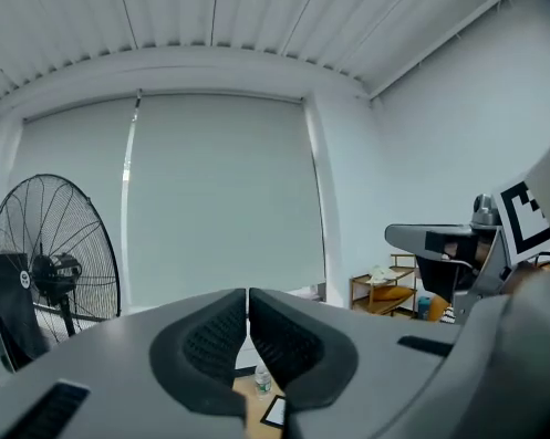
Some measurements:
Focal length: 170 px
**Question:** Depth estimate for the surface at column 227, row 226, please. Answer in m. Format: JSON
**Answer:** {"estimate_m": 1.43}

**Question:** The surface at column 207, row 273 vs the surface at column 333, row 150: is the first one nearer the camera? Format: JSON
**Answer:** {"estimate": true}

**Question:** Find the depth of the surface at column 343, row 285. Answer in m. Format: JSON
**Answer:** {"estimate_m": 1.58}

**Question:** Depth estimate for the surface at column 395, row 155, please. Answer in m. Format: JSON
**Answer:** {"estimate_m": 1.99}

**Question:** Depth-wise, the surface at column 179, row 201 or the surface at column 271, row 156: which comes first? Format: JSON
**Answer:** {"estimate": "surface at column 179, row 201"}

